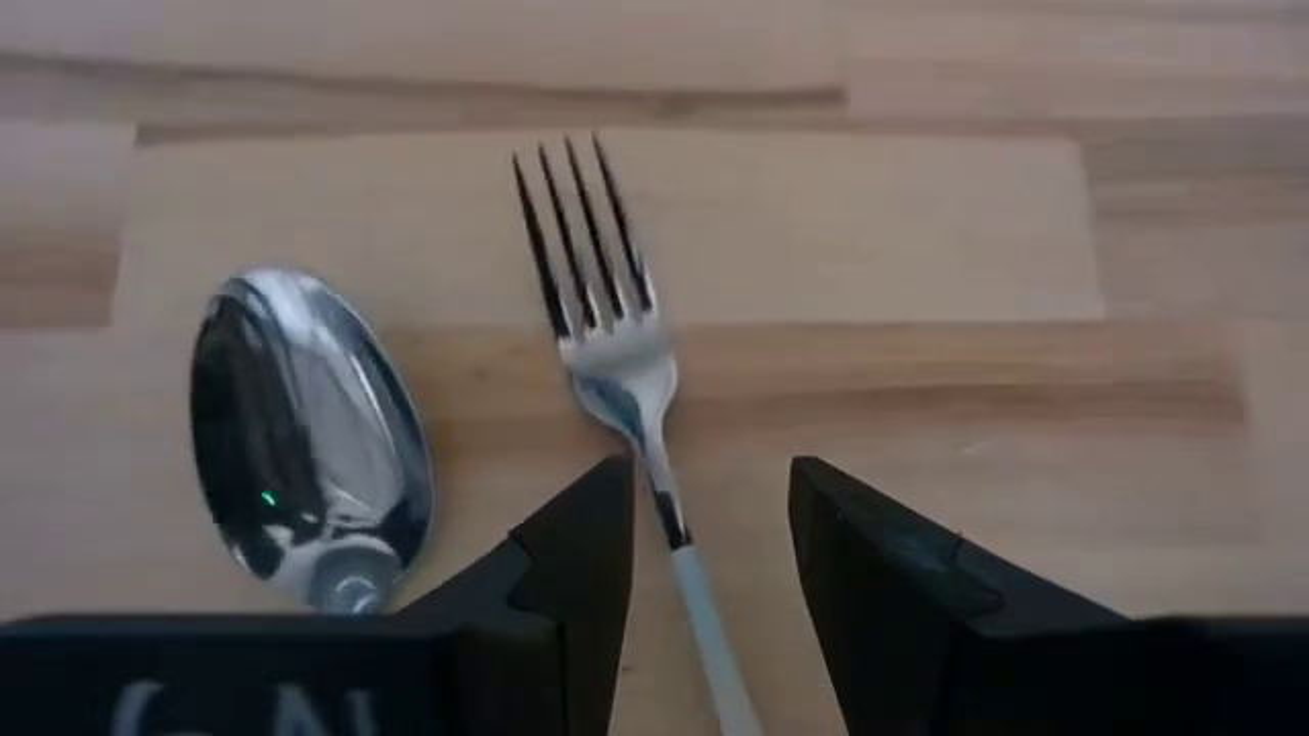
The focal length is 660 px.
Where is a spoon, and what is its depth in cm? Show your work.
Pixel: (309, 438)
Edge pixels: (194, 460), (420, 423)
Size in the image = sqrt((420 - 194)^2 + (460 - 423)^2) = 229 px
Actual size: about 3.9 cm
Depth = focal length * actual size / size in the image = 660 * 3.9 / 229 = 11.2 cm
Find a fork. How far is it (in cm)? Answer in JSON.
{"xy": [620, 364], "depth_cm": 12.6}
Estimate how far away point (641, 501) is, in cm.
12.3
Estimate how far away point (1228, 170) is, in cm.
13.6
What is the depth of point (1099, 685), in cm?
4.3
